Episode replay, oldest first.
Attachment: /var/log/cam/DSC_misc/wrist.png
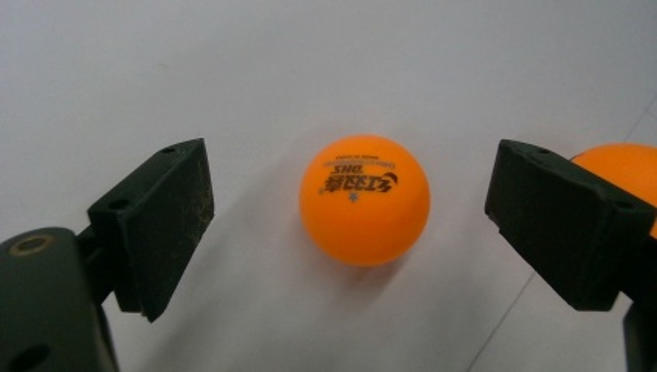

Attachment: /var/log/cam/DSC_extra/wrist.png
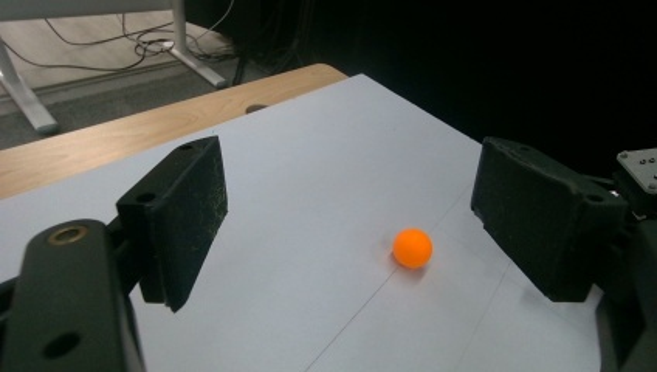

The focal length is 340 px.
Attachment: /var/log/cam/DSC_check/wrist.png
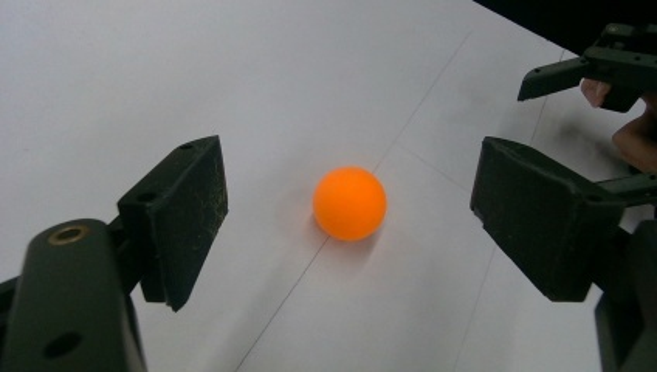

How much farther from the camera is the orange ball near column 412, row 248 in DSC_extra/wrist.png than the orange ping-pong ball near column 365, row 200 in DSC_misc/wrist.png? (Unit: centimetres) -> 24.8 centimeters
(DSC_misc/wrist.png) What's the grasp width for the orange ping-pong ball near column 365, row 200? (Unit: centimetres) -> 3.6 centimeters
